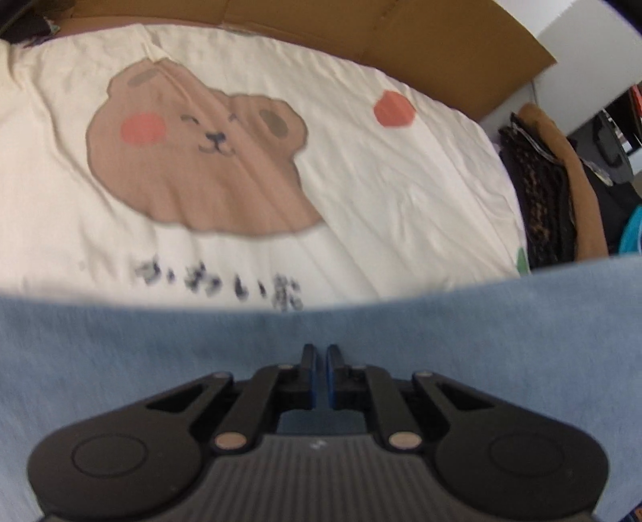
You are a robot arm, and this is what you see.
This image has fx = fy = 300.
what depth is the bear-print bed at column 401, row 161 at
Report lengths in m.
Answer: The depth is 0.308 m.
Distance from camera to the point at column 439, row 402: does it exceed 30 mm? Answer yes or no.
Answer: yes
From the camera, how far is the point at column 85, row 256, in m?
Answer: 0.134 m.
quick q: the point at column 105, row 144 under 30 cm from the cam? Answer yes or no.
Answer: yes
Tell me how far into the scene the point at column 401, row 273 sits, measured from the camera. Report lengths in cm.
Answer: About 24.9 cm from the camera.
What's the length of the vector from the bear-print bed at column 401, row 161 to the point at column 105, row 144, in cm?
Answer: Estimated: 29.6 cm.
